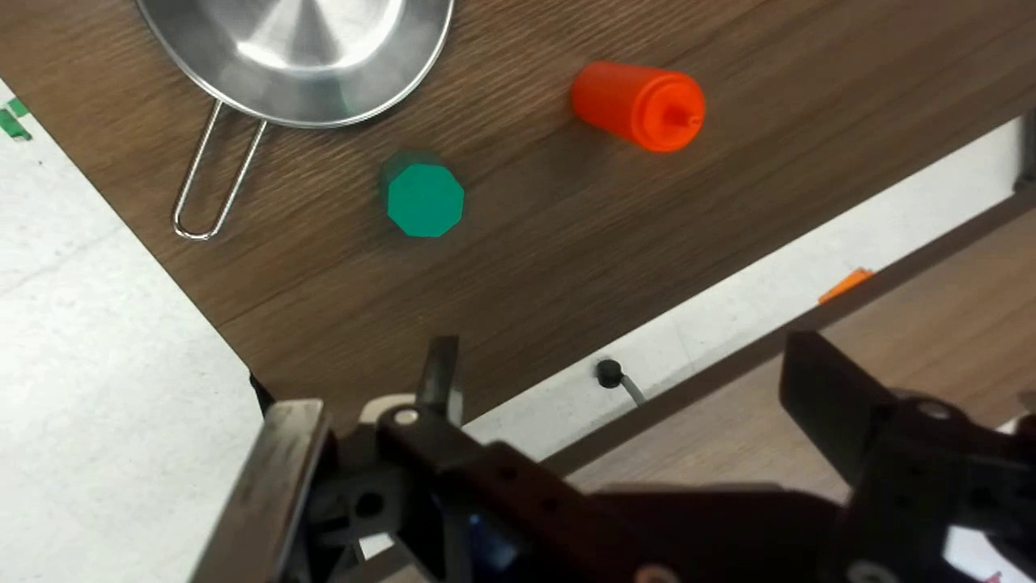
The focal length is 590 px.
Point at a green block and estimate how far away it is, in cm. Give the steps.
Location: (424, 200)
Opposite edges: (388, 160), (451, 228)
Apparent size = sqrt((451 - 388)^2 + (228 - 160)^2) = 93 px
True size ≈ 4.8 cm
Depth = focal length * true size / apparent size = 590 * 4.8 / 93 = 30.5 cm
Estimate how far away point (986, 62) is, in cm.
38.9
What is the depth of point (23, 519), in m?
1.09
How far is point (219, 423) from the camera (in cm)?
111.0
